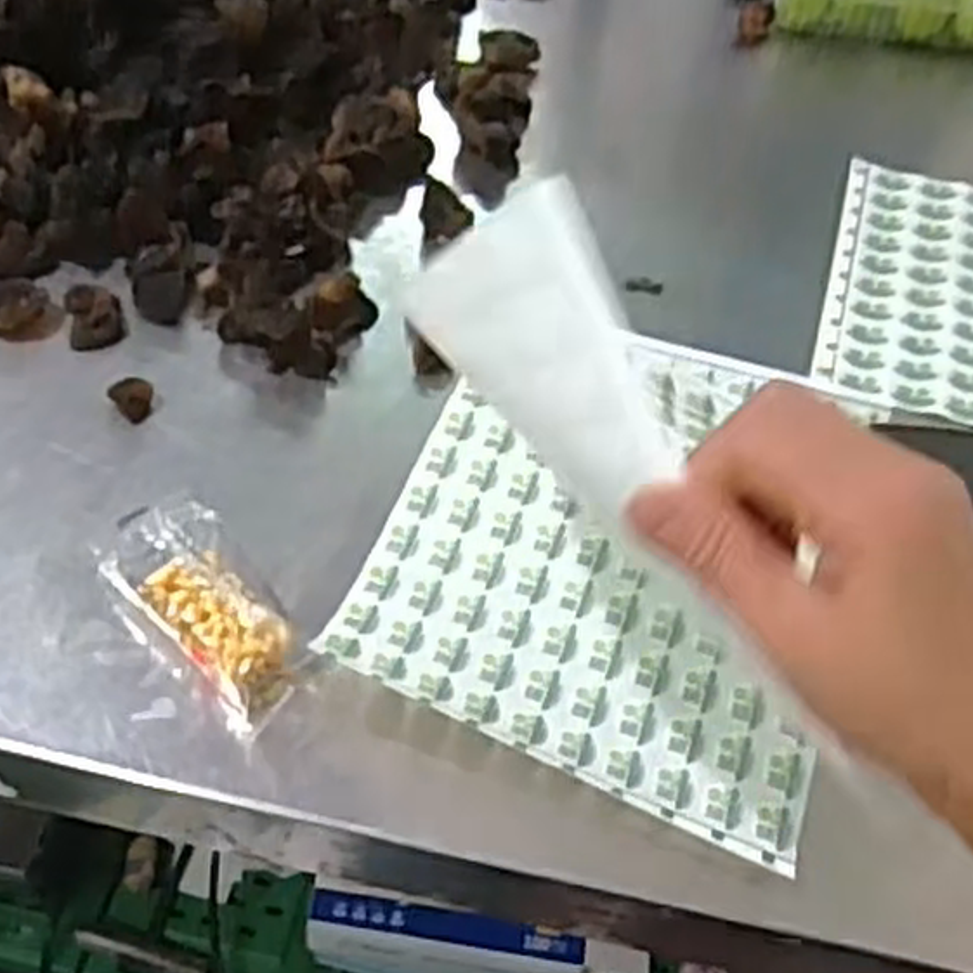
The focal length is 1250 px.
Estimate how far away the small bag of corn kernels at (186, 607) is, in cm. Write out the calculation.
Endpoints: (130, 517), (270, 714)
Real size ≈ 10.5 cm
Size in pixels = √((270 - 130)² + (714 - 517)²) = 242 px
Distance from the camera = focal length × real size / size in pixels = 1250 × 10.5 / 242 = 54.2 cm
